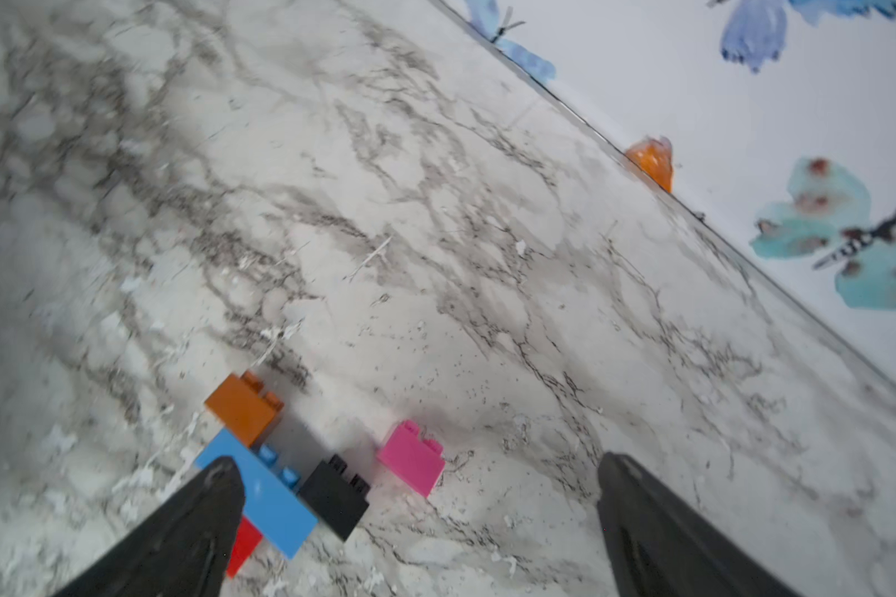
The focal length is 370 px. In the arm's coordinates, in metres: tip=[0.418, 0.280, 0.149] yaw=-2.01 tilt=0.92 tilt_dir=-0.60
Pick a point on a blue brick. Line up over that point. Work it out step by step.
Blue brick: pixel (273, 511)
Where the gripper would land: (363, 467)
Error right in the picture ≈ -0.044 m
Error up in the picture ≈ -0.017 m
Picture right, in the arm's axes = (cos(yaw), sin(yaw)) = (cos(-2.01), sin(-2.01)) = (-0.425, -0.905)
Picture up, in the arm's axes = (-sin(yaw), cos(yaw)) = (0.905, -0.425)
Move = error right × picture right + error up × picture up = -0.044 × (-0.425, -0.905) + (-0.017) × (0.905, -0.425) = (0.003, 0.047) m
Target = tip + move = (0.418, 0.280) + (0.003, 0.047) = (0.421, 0.327) m
Length of the move = √(0.003² + 0.047²) = 0.047 m
Lined up before moving (within 0.02 m)? 0.047 ≥ 0.02, so no
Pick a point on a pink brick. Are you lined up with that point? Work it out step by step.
Pink brick: pixel (411, 455)
Where the gripper would land: (363, 467)
Error right in the picture ≈ 0.023 m
Error up in the picture ≈ 0.006 m
Picture right, in the arm's axes = (cos(yaw), sin(yaw)) = (cos(-2.01), sin(-2.01)) = (-0.425, -0.905)
Picture up, in the arm's axes = (-sin(yaw), cos(yaw)) = (0.905, -0.425)
Move = error right × picture right + error up × picture up = 0.023 × (-0.425, -0.905) + 0.006 × (0.905, -0.425) = (-0.004, -0.023) m
Target = tip + move = (0.418, 0.280) + (-0.004, -0.023) = (0.414, 0.257) m
Length of the move = √((-0.004)² + (-0.023)²) = 0.023 m
Lined up (within 0.02 m)? 0.023 ≥ 0.02, so no
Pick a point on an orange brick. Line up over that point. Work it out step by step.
Orange brick: pixel (248, 409)
Where the gripper would land: (363, 467)
Error right in the picture ≈ -0.062 m
Error up in the picture ≈ 0.025 m
Picture right, in the arm's axes = (cos(yaw), sin(yaw)) = (cos(-2.01), sin(-2.01)) = (-0.425, -0.905)
Picture up, in the arm's axes = (-sin(yaw), cos(yaw)) = (0.905, -0.425)
Move = error right × picture right + error up × picture up = -0.062 × (-0.425, -0.905) + 0.025 × (0.905, -0.425) = (0.049, 0.045) m
Target = tip + move = (0.418, 0.280) + (0.049, 0.045) = (0.467, 0.325) m
Length of the move = √(0.049² + 0.045²) = 0.067 m
Lined up before moving (within 0.02 m)? 0.067 ≥ 0.02, so no
